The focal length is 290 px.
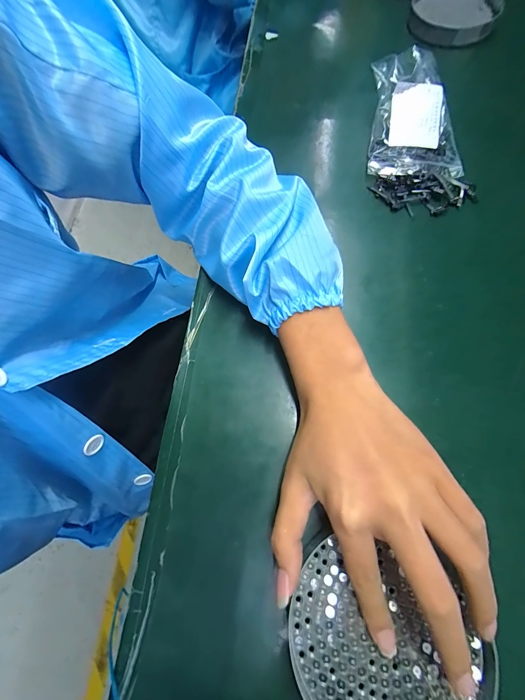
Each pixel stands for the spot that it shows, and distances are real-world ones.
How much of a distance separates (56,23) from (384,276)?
28.9 centimetres

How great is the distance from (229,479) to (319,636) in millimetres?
104

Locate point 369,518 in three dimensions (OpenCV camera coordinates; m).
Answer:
(0.057, 0.090, 0.162)

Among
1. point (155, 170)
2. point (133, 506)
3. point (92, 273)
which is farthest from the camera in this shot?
point (133, 506)

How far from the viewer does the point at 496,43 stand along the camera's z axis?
0.409 m

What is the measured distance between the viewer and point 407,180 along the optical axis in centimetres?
30.2

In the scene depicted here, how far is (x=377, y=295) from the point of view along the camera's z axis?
28.0cm

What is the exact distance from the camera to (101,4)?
173 mm

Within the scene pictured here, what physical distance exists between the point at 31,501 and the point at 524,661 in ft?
1.192

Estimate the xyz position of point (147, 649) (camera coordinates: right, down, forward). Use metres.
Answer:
(-0.074, 0.191, 0.194)

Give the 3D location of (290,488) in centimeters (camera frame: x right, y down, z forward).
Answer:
(1.9, 9.1, 19.7)

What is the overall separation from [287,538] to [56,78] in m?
0.305

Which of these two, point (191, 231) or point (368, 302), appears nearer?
point (191, 231)

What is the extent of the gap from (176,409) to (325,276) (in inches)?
6.30

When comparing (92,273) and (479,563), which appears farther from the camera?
(92,273)

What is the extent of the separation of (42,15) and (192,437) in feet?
0.894

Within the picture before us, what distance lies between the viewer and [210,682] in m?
0.196

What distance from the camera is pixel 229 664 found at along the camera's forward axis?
7.76 inches

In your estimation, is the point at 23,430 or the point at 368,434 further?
the point at 23,430

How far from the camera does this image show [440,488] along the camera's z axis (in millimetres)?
175

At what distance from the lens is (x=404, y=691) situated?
17.7cm

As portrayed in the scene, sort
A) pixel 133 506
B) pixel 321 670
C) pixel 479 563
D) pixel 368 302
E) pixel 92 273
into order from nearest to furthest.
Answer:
pixel 479 563, pixel 321 670, pixel 92 273, pixel 368 302, pixel 133 506

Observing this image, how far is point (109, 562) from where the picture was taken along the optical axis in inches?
34.68
